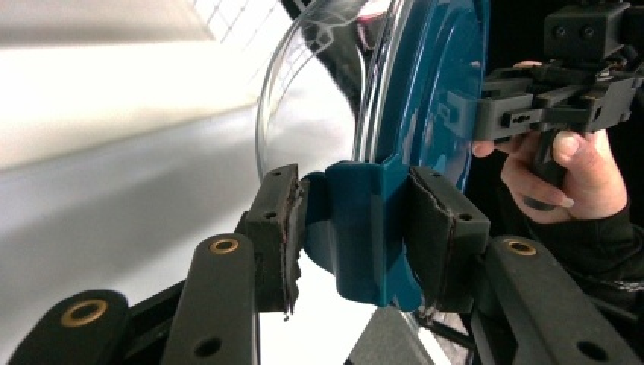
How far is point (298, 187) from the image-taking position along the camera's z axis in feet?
0.320

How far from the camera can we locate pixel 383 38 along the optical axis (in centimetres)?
10.9

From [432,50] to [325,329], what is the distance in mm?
262

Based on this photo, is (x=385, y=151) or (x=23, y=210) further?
(x=23, y=210)

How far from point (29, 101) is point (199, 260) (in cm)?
22.9

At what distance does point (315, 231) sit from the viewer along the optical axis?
0.125 m

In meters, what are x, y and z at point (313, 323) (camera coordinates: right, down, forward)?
(-0.008, 0.127, 0.298)

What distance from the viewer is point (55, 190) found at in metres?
0.210

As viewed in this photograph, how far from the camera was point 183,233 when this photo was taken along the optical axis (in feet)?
0.834

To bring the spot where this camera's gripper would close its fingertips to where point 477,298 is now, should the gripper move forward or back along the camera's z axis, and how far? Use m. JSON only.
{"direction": "back", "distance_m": 0.040}

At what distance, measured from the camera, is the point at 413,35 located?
10.8 centimetres

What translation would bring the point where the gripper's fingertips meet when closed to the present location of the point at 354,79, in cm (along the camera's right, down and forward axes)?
(0.4, -5.0, 2.2)

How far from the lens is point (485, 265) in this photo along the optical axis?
0.070m

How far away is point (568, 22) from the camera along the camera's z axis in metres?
0.224

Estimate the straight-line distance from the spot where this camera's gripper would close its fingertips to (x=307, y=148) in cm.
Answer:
5.2

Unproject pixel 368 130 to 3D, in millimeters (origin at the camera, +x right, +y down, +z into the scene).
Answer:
(15, -18, 110)

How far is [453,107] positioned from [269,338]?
0.219 metres

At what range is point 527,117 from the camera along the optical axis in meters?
0.192

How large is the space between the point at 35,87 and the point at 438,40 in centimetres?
25.0

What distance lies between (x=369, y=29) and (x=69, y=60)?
0.231m

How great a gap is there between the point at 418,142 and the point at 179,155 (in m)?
0.218

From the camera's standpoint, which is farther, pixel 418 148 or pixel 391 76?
pixel 418 148

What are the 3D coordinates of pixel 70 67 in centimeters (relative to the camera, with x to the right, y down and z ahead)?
(-18.2, -8.3, 23.6)

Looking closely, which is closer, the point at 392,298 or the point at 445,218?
the point at 445,218

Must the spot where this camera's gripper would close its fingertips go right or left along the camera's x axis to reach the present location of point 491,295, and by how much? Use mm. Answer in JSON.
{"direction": "right", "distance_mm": 25}

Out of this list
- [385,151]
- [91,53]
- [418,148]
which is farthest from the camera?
[91,53]

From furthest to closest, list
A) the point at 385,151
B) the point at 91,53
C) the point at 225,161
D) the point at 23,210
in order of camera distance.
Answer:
the point at 225,161 → the point at 91,53 → the point at 23,210 → the point at 385,151
